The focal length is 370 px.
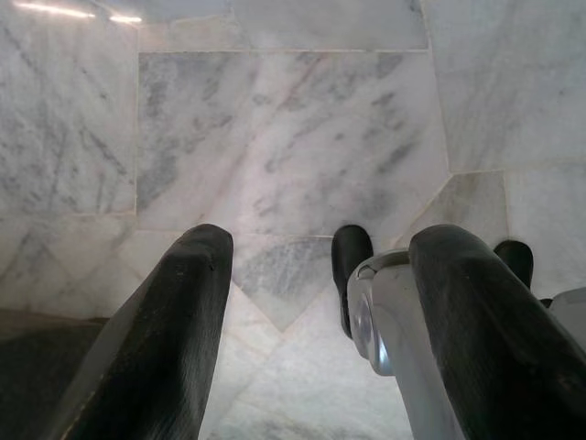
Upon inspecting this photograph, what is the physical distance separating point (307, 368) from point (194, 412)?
24.53 inches

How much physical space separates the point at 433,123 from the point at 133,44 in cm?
53.2

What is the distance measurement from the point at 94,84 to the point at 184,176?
0.230m

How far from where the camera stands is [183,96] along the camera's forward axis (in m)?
0.642

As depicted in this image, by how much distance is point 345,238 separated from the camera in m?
0.611

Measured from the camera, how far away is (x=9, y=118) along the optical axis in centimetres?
67.3

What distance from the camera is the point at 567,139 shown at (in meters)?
0.602

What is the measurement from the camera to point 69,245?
0.673 metres

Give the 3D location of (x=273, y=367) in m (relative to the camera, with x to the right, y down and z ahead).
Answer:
(-0.042, 0.261, 0.651)

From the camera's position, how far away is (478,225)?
2.023ft

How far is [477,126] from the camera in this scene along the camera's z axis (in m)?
0.611

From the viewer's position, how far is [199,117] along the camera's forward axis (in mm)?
641

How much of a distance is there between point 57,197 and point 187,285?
0.733 metres

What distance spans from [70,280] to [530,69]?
87.2cm

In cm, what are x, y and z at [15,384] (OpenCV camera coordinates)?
(-27.7, 16.3, 36.3)

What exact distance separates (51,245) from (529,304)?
0.784m

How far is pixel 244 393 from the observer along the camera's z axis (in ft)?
2.163

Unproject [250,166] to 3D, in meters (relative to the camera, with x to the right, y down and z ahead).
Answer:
(-0.080, -0.088, 0.638)
